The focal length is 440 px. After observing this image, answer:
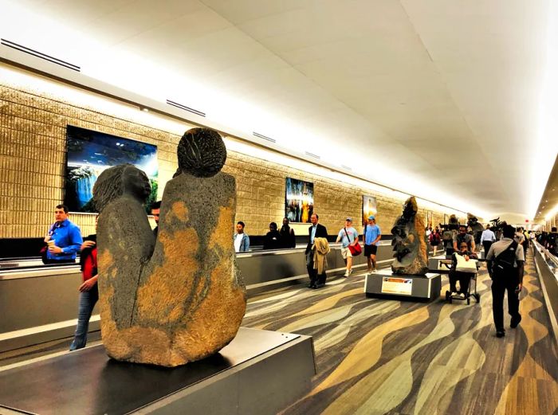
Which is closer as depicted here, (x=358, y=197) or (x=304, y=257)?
(x=304, y=257)

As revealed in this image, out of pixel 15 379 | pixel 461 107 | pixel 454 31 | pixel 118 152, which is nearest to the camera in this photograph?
pixel 15 379

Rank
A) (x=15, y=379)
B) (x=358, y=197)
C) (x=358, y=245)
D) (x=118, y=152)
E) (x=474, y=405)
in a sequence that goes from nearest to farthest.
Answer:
1. (x=15, y=379)
2. (x=474, y=405)
3. (x=118, y=152)
4. (x=358, y=245)
5. (x=358, y=197)

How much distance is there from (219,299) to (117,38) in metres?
5.70

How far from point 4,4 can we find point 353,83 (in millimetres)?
6528

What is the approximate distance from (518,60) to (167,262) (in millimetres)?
7887

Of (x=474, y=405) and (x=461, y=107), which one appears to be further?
(x=461, y=107)

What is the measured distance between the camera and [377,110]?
38.7 feet

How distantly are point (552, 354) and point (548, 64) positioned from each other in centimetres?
527

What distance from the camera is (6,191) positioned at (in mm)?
6883

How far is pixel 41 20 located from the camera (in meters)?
6.45

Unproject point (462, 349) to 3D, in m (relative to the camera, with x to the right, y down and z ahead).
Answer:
(2.36, 1.82, 5.64)

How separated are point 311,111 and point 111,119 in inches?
205

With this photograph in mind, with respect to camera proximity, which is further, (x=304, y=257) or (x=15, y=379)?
(x=304, y=257)

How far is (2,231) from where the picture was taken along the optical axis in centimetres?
682

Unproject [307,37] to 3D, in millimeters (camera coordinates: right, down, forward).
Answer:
(466, -2806, 7242)

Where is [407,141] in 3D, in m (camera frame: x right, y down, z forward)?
(4.59, -2.36, 15.71)

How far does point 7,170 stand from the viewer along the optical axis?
6.88 meters

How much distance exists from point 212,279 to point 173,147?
795 centimetres

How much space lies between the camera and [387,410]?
3.71 m

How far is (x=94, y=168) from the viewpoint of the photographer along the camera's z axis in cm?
832

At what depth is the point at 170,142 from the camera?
1045 centimetres

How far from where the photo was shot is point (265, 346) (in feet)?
11.5
